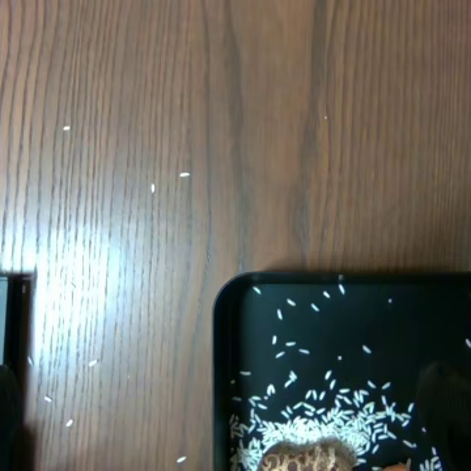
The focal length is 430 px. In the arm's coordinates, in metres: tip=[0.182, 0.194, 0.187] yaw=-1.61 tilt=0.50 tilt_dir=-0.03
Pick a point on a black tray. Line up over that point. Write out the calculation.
Black tray: pixel (406, 314)
Where the gripper would land: (218, 304)
Error right in the image ≈ 0.127 m
Error up in the image ≈ -0.009 m
Image right, in the arm's axes = (cos(yaw), sin(yaw)) = (cos(-1.61), sin(-1.61)) = (-0.039, -0.999)
Image up, in the arm's axes = (-sin(yaw), cos(yaw)) = (0.999, -0.039)
Move = error right * image right + error up * image up = 0.127 * (-0.039, -0.999) + (-0.009) * (0.999, -0.039) = (-0.014, -0.127) m
New position = tip + move = (0.182, 0.194) + (-0.014, -0.127) = (0.168, 0.067) m
Distance to move = sqrt((-0.014)^2 + (-0.127)^2) = 0.128 m
Lined up before moving (within 0.02 m)? 0.128 >= 0.02, so no
